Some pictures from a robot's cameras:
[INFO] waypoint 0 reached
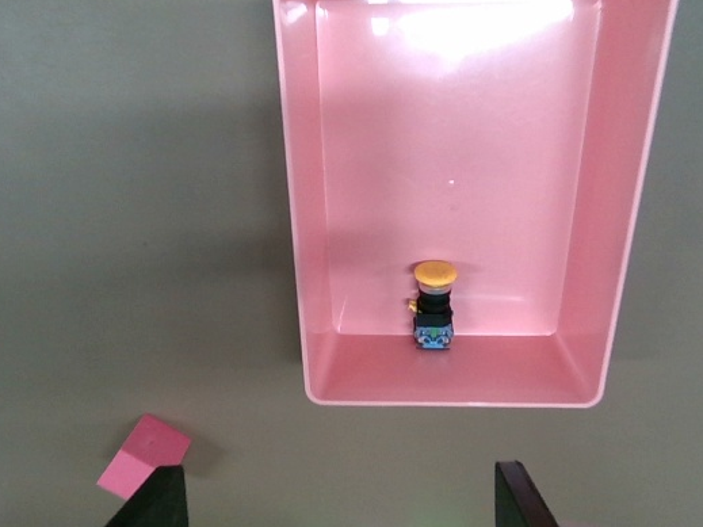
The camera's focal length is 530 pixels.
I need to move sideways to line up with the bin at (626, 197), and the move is 18.6 cm right.
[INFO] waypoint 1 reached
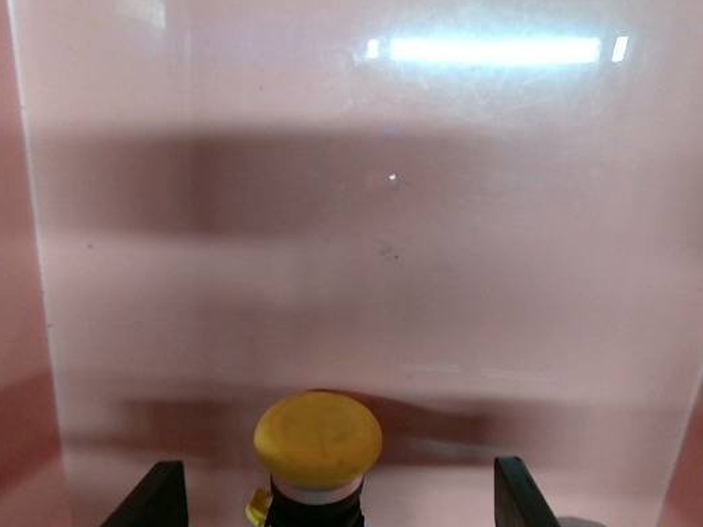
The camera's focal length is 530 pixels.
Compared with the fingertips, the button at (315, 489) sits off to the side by 0.7 cm left.
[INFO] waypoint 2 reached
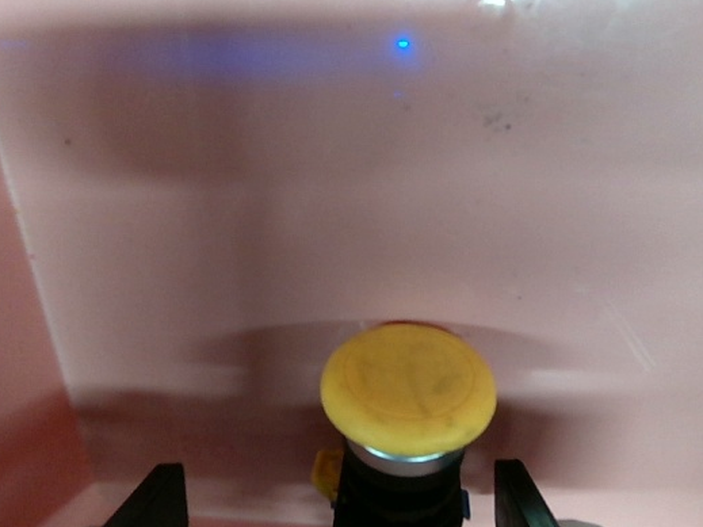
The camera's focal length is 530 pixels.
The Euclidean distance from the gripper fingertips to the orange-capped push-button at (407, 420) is 6.5 cm.
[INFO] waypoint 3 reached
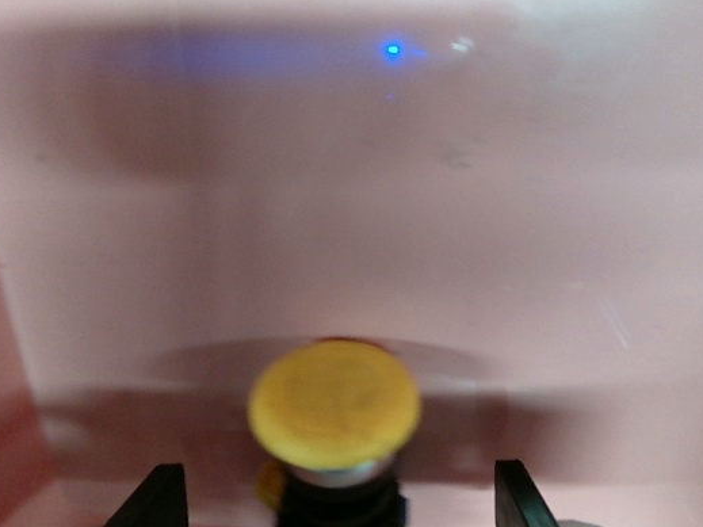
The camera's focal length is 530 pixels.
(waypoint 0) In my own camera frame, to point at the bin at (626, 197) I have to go up.
